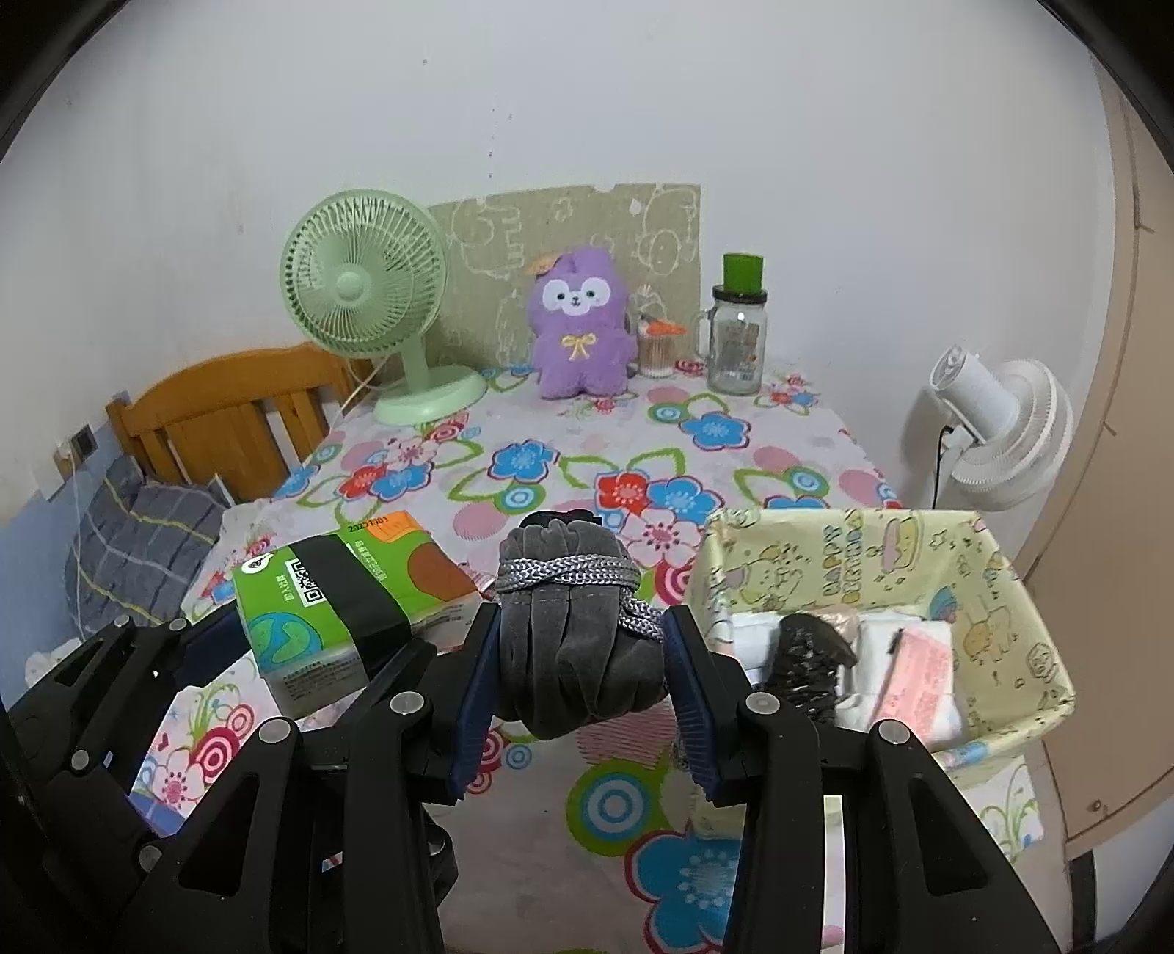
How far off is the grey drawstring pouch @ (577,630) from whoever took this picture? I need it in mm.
Approx. 107 millimetres.
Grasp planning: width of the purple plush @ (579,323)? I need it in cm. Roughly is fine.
Approx. 13 centimetres.
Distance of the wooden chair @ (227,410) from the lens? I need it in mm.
Approx. 728 millimetres.
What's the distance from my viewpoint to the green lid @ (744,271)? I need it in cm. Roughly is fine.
Approx. 47 centimetres.
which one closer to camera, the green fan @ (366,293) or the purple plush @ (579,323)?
The green fan.
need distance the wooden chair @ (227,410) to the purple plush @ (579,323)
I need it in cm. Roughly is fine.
Approx. 78 centimetres.
